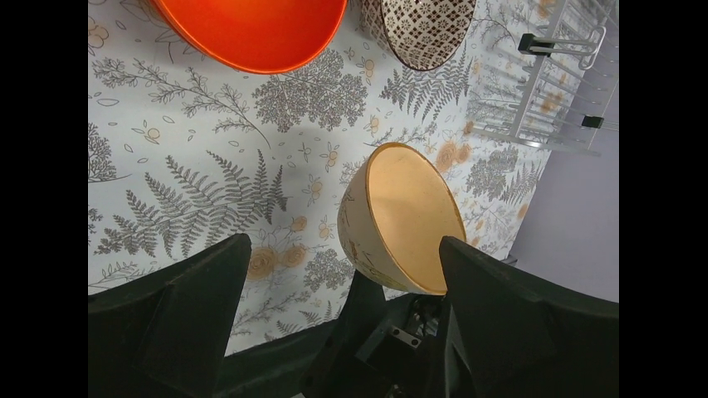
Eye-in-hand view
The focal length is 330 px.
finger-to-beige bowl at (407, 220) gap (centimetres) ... 11.8
